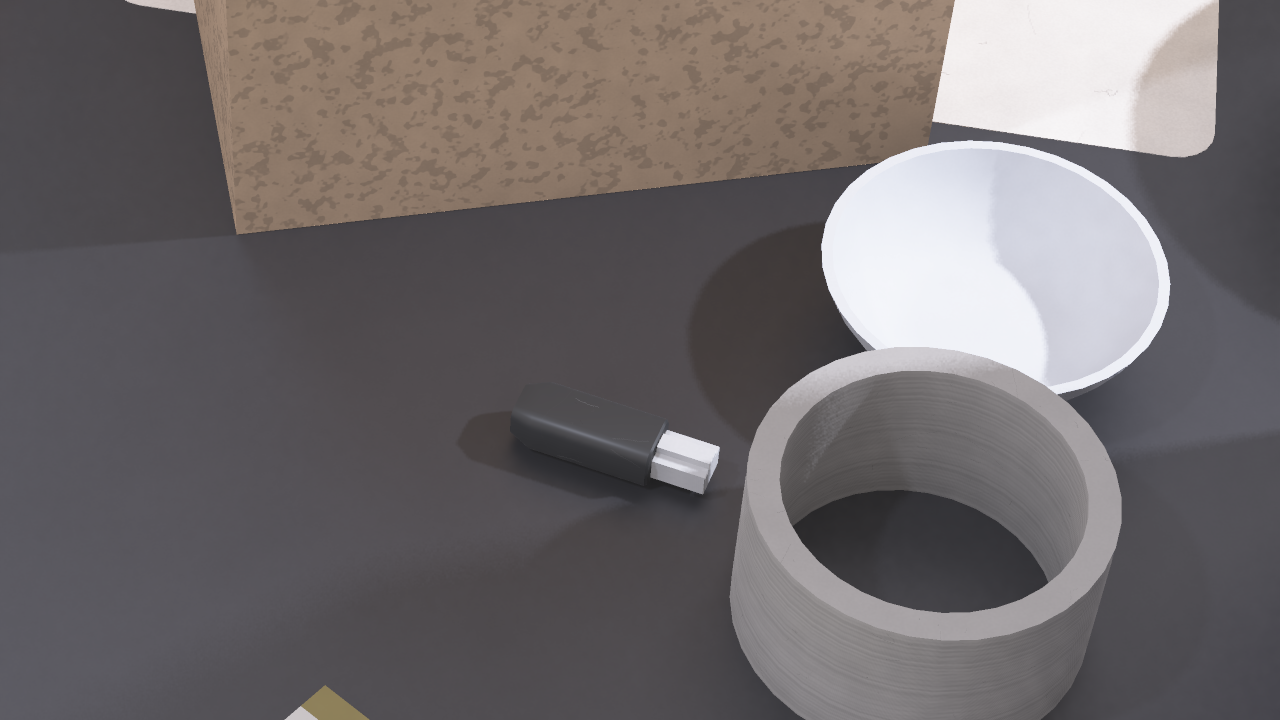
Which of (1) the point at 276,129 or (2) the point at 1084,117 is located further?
(2) the point at 1084,117

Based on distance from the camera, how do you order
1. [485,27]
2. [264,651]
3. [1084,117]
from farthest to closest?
1. [1084,117]
2. [485,27]
3. [264,651]

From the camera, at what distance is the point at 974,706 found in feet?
2.493

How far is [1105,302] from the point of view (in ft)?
2.833

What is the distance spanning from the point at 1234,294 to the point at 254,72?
11.04 inches

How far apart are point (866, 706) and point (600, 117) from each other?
19.7cm

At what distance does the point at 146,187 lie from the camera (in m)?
0.884

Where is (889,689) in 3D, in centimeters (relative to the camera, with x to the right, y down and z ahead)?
(6.0, 7.9, 75.4)

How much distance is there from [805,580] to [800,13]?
0.184 metres

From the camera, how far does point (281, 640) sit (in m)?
0.784

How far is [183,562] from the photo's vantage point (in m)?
0.798

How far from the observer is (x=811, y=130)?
89.2 centimetres

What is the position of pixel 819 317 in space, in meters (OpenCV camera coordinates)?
(0.050, -0.012, 0.868)

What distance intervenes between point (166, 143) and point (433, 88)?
9.3 cm

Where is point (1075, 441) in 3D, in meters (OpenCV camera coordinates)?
(0.108, 0.020, 0.780)

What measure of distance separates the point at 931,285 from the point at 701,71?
8.7 centimetres

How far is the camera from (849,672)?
755 millimetres

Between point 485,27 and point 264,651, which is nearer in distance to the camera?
point 264,651

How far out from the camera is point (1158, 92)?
93.6 centimetres

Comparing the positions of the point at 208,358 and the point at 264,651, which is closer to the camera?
the point at 264,651

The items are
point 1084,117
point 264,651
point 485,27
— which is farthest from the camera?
point 1084,117

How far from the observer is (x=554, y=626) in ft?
2.599

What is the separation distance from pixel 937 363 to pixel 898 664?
0.286 feet
